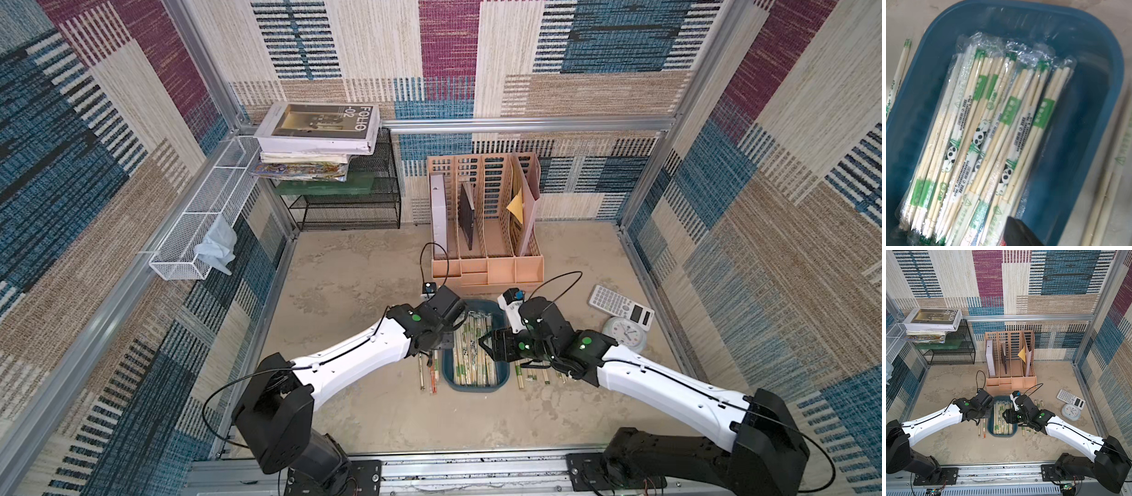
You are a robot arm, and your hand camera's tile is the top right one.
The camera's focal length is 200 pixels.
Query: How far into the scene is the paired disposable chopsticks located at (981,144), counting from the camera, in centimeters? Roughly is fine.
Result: about 22 cm
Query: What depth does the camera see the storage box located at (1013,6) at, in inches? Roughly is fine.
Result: about 7 in
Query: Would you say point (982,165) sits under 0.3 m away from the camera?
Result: yes
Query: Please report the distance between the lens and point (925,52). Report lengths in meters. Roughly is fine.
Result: about 0.19 m
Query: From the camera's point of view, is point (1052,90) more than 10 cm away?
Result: yes
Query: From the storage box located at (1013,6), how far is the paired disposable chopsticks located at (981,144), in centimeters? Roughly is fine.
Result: about 12 cm
